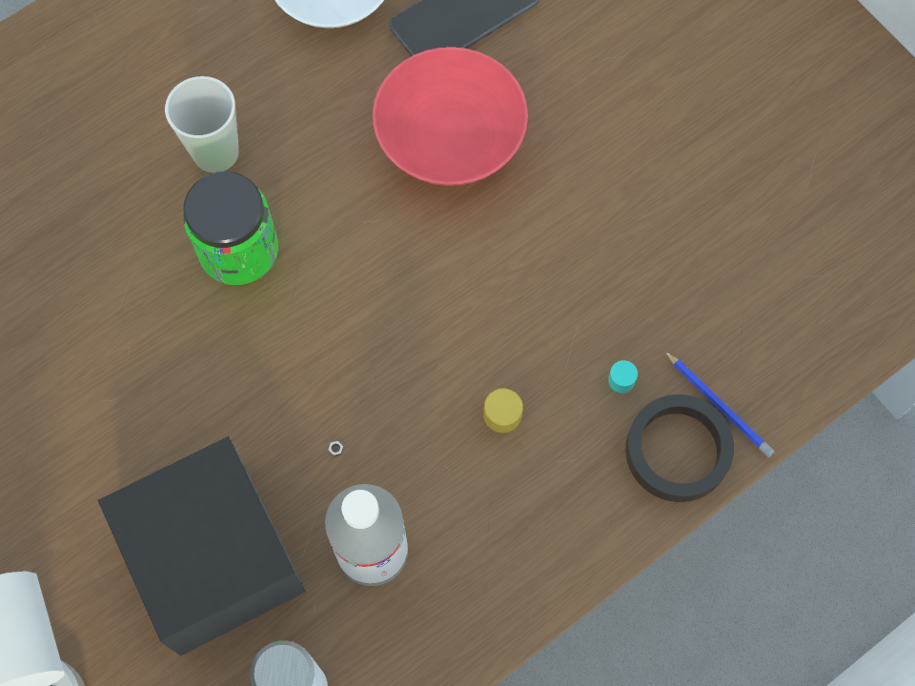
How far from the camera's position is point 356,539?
46.06 inches

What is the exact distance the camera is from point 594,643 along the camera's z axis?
193.9cm

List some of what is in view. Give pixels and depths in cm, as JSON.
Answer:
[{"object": "cylinder", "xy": [622, 376], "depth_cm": 134.9}, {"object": "cup", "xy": [203, 116], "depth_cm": 143.3}]

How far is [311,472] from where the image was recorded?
4.394 feet

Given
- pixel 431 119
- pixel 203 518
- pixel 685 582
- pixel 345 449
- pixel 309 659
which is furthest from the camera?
pixel 685 582

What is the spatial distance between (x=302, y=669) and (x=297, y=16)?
0.703m

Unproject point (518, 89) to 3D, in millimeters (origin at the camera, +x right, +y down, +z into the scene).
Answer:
(62, -261, 1430)

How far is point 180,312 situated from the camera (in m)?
1.395

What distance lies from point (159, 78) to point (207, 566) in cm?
55.8

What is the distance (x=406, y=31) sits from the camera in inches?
58.92

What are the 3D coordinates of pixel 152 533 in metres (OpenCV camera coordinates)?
(-0.267, 0.167, 1.223)

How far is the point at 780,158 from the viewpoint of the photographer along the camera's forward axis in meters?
1.454

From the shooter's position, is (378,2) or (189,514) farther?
(378,2)

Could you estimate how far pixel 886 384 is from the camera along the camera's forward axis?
2.009 metres

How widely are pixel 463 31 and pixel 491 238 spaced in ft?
0.790

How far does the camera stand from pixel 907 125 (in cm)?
146.7

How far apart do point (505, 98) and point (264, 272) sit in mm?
309

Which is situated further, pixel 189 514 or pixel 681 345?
pixel 681 345
